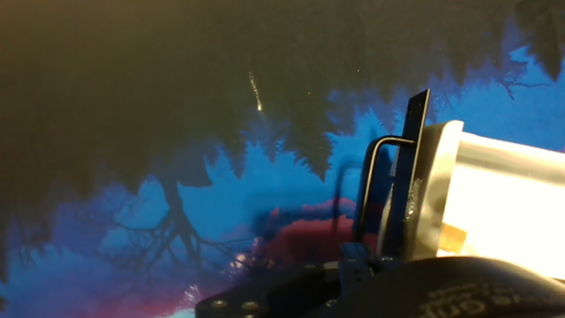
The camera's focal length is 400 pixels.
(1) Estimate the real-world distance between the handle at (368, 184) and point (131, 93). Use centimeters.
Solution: Straight line: 26 cm.
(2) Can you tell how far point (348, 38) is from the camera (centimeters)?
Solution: About 43 cm from the camera.
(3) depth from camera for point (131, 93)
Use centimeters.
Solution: Looks like 41 cm.
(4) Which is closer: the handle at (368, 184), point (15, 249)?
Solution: Should be the handle at (368, 184).
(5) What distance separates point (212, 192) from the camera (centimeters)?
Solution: The depth is 42 cm.
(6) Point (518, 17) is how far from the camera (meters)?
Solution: It's roughly 0.44 m from the lens.
